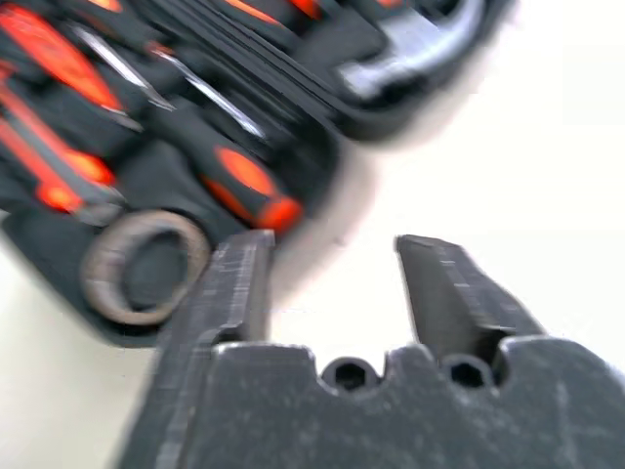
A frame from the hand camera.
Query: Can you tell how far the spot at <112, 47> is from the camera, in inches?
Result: Approximately 8.6 in.
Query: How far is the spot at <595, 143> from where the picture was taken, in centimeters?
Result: Roughly 20.8 cm from the viewpoint.
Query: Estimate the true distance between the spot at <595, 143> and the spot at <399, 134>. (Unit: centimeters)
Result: Estimated: 10.4 cm.
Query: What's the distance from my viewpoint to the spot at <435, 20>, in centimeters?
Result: Looks like 21.3 cm.
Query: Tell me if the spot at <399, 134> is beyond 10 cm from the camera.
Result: yes
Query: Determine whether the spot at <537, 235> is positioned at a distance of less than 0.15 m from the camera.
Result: no
